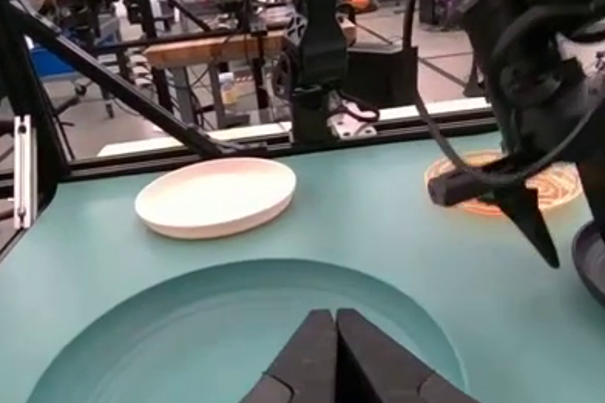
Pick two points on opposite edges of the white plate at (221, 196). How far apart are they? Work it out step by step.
Real span ≈ 17.9 cm
Opposite edges: (136, 209), (294, 187)
Apparent span = √((294 - 136)² + (209 - 187)²) = 160 px
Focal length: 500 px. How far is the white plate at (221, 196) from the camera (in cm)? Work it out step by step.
Distance from the camera = focal length · real span / apparent span = 500 · 17.9 / 160 = 55.9 cm
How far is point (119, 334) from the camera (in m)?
0.341
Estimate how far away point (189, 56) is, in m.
1.952
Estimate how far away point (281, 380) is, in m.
0.070
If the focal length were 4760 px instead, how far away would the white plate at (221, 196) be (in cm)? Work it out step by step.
Distance from the camera = focal length · real span / apparent span = 4760 · 17.9 / 160 = 532.5 cm
